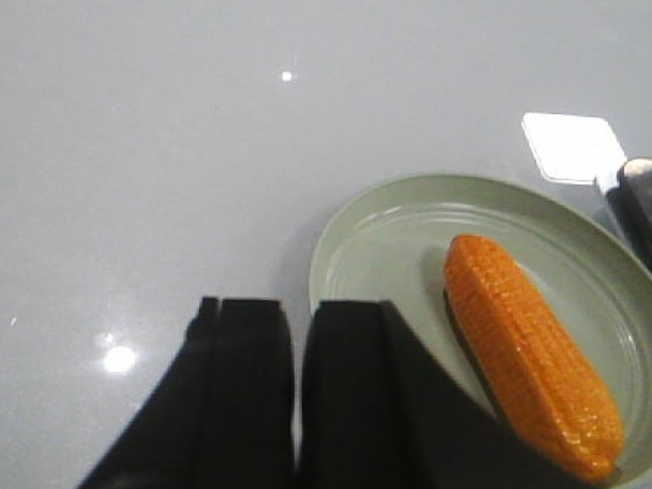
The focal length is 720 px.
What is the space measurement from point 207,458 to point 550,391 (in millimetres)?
282

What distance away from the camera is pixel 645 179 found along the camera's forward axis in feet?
1.488

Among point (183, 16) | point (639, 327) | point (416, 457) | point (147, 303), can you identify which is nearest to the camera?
point (416, 457)

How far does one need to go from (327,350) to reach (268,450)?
23 mm

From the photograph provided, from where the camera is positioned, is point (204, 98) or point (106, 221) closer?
point (106, 221)

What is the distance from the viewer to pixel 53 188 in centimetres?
41.7

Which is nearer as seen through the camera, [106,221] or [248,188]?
[106,221]

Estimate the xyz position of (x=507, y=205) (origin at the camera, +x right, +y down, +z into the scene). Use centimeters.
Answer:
(11.2, -2.4, 44.9)

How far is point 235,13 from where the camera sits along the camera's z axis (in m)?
0.573

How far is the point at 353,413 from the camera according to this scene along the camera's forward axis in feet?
0.299

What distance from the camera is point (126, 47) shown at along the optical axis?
519 millimetres

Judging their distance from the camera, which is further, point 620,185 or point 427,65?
point 427,65

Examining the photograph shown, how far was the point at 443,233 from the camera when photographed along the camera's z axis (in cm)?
43.5

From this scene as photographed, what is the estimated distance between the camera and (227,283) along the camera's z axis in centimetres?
39.3

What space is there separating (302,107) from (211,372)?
16.84 inches

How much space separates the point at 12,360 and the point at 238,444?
29.7cm

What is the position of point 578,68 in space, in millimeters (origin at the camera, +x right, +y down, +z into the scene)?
(211, -148, 602)

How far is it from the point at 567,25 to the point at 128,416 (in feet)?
1.712

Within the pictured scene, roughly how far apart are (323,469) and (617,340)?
1.178 ft

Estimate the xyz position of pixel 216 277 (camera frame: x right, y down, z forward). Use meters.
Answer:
(-0.060, 0.018, 0.394)

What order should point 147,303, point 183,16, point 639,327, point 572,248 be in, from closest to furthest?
point 147,303
point 639,327
point 572,248
point 183,16

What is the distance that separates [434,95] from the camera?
1.781ft

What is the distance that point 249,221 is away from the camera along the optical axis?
42.5 centimetres
